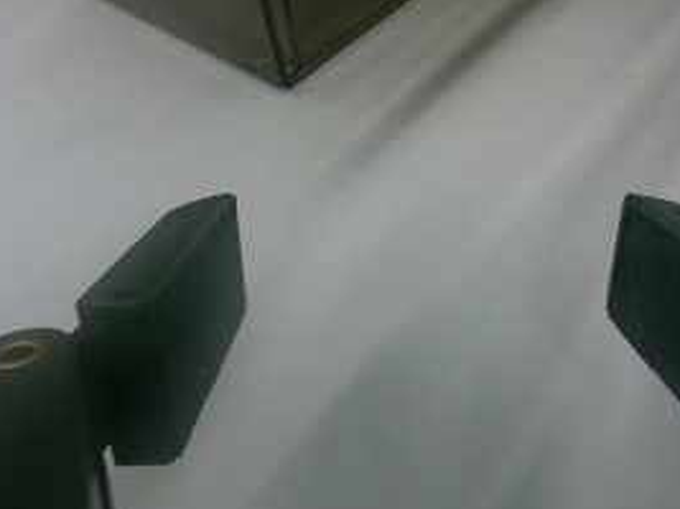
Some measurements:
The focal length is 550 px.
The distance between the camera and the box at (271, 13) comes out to 167 millimetres.
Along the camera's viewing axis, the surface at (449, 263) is 140 millimetres out.
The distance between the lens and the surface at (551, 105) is 170 millimetres.
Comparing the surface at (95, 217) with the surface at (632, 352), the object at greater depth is the surface at (95, 217).
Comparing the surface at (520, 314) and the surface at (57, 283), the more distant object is the surface at (57, 283).
